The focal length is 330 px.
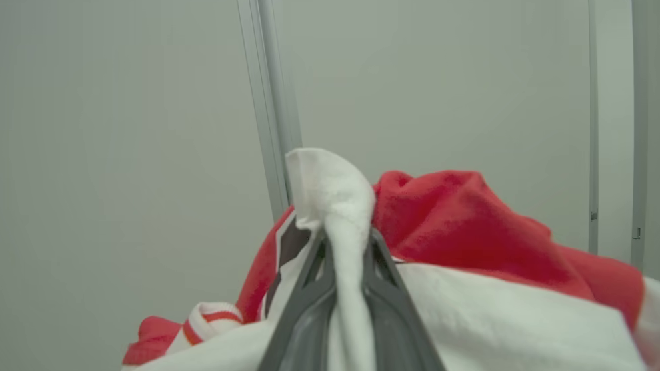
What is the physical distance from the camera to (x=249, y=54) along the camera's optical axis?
19.09 inches

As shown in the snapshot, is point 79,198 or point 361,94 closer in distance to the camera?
point 79,198

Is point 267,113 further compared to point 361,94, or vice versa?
point 361,94

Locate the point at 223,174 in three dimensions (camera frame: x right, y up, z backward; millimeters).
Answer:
(-149, 14, -473)

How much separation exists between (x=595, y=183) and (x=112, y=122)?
1210mm

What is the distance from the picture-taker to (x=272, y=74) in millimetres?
507

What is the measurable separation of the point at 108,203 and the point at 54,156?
0.244ft

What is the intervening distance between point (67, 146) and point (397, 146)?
1.595ft

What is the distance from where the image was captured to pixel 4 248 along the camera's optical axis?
362mm

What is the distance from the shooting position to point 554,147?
86.2 cm

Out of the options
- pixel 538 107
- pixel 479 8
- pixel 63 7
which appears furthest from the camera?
pixel 538 107

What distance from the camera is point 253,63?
49.0 cm

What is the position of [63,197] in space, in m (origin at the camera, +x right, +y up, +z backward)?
(-0.304, -0.014, -0.387)

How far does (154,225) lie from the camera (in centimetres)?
43.3

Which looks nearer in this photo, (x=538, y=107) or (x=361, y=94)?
(x=361, y=94)

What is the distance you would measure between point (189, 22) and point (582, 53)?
105.5 cm

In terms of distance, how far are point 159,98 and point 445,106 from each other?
0.515m

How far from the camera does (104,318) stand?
1.340 feet

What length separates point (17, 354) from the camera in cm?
36.8

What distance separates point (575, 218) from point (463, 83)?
61.4 cm

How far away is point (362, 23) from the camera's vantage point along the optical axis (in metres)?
0.564

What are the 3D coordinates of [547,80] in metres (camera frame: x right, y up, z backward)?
(0.578, 0.279, -0.832)

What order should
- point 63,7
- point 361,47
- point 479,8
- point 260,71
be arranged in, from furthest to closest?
point 479,8 > point 361,47 > point 260,71 > point 63,7
